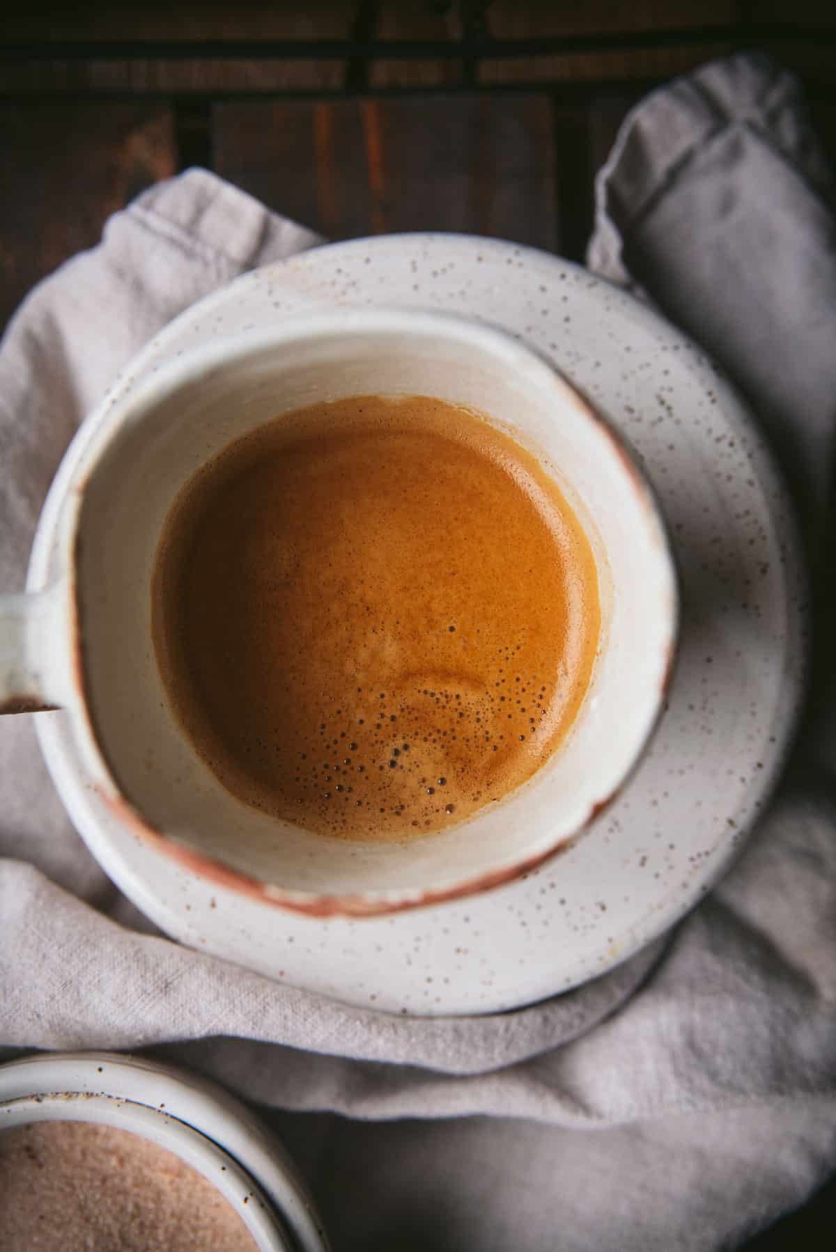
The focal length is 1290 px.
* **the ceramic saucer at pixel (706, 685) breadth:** 14 cm
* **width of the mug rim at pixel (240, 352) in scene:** 9 cm
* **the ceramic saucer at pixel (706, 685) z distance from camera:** 23 cm
